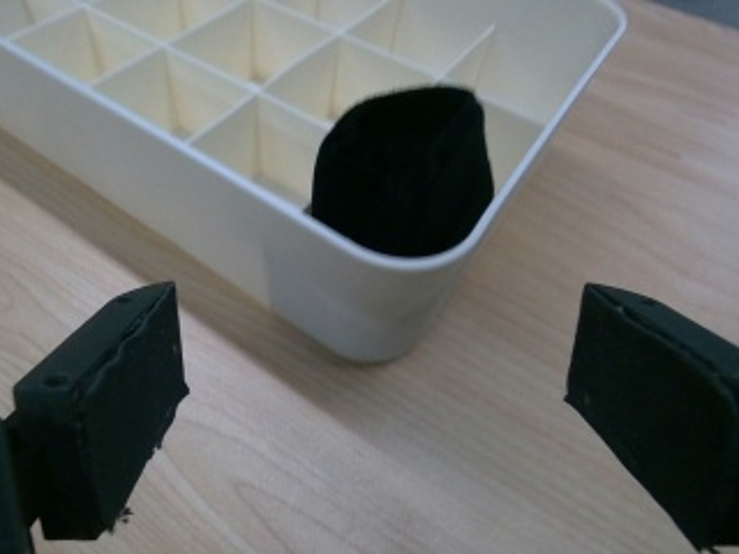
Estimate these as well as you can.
Which object has the greater depth, the point at (65, 116) or the point at (10, 118)?
point at (10, 118)

Q: distance between the point at (125, 442) and the point at (72, 259)? Report lengths in m. Leave out the unit.
0.172

Which of these two is further from the camera: the point at (72, 259), the point at (601, 333)?
point at (72, 259)

Which is closest to the camera between the point at (100, 128) and the point at (566, 169)?
point at (100, 128)

In this picture, how far from the camera is the point at (125, 442)? Report lengths in m. Leave out the unit.
0.071

